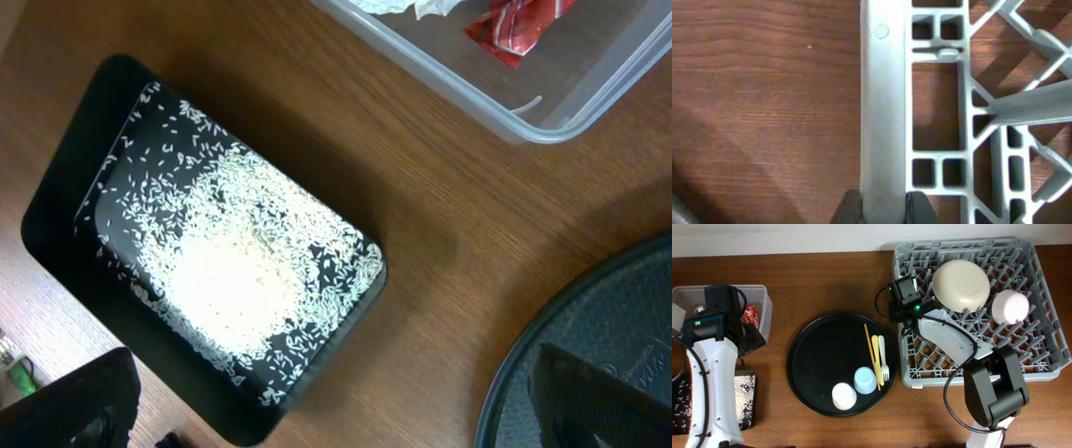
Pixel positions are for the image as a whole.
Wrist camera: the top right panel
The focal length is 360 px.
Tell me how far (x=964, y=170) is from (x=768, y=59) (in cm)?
11.4

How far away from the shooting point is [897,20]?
0.09m

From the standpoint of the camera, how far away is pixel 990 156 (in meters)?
0.18

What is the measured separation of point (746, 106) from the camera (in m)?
0.19

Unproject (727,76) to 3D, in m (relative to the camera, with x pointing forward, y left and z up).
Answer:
(0.191, 0.076, 0.019)

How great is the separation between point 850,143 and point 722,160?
6.5 centimetres

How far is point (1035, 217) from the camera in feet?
0.60

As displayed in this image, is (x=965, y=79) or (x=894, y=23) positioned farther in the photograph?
(x=965, y=79)

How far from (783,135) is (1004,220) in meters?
0.12

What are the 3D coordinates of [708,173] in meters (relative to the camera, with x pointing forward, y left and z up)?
(0.188, 0.082, -0.030)

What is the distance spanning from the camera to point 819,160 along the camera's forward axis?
0.610 ft

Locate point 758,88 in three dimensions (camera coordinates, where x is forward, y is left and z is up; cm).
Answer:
(19.0, 5.9, 1.2)

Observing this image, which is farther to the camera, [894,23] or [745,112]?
[745,112]

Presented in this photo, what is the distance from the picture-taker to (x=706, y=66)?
0.631ft

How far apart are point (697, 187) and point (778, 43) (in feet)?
0.27

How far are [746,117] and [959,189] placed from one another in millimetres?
112

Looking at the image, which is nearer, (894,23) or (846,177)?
(894,23)

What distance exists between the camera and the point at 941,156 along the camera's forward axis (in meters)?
0.18

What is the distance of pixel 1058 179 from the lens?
7.08 inches

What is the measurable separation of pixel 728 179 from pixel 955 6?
14.6 centimetres

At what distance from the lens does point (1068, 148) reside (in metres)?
0.19
